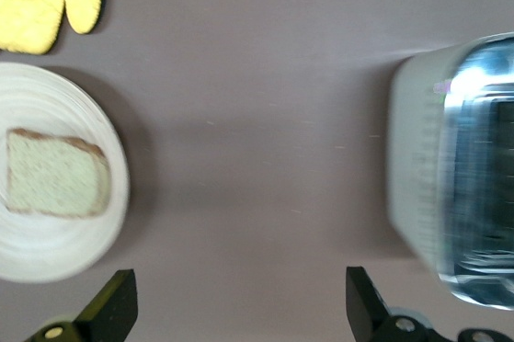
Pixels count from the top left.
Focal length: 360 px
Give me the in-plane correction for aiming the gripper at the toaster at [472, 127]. Right: 19 cm, then up: 6 cm.
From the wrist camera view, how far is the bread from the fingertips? ~42 cm.
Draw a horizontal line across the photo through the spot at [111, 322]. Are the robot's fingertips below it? No.
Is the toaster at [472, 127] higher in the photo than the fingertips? Yes.
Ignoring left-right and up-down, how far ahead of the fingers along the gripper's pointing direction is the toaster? ~14 cm.
